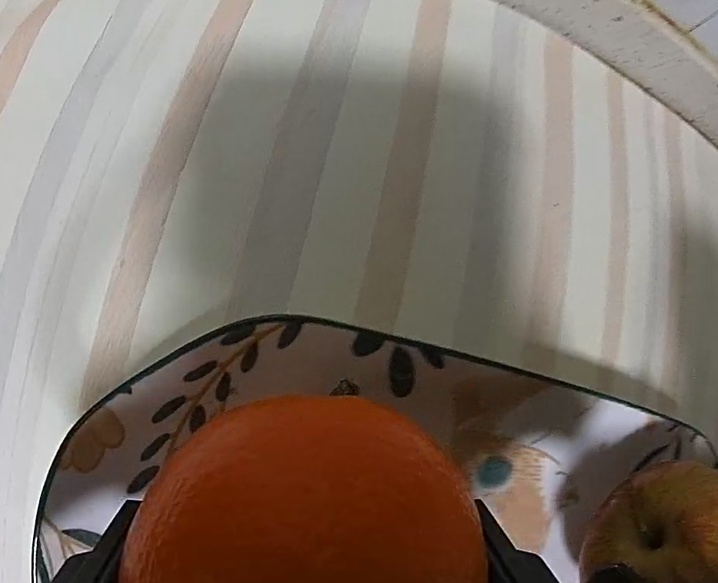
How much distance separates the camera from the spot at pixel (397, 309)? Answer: 15.4 cm.
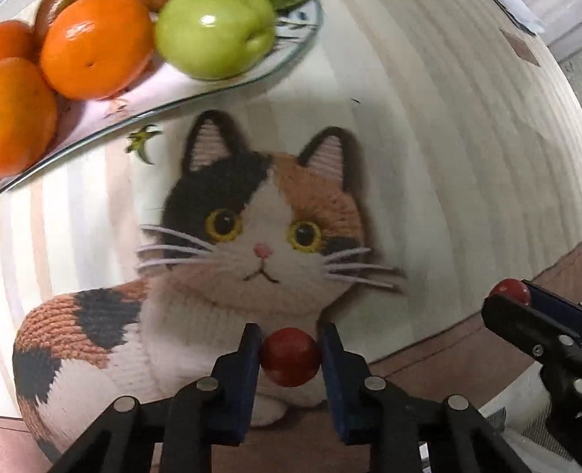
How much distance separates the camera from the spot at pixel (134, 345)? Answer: 11.6 cm.
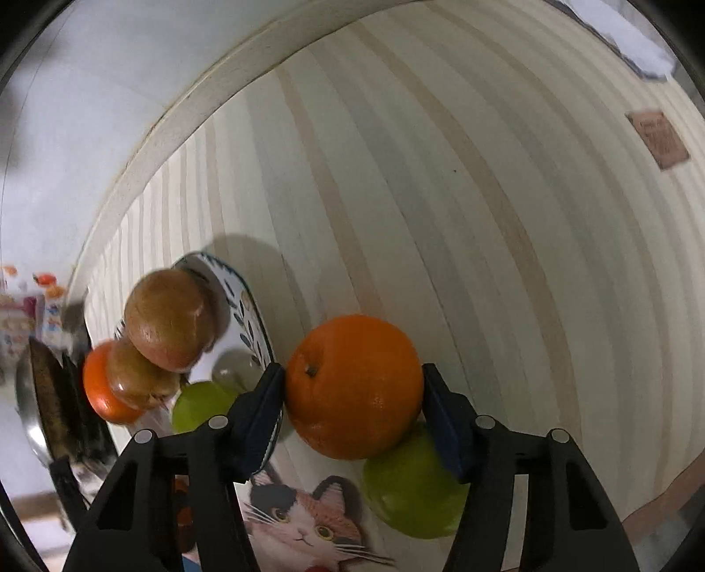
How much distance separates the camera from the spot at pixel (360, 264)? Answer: 14.8 cm.
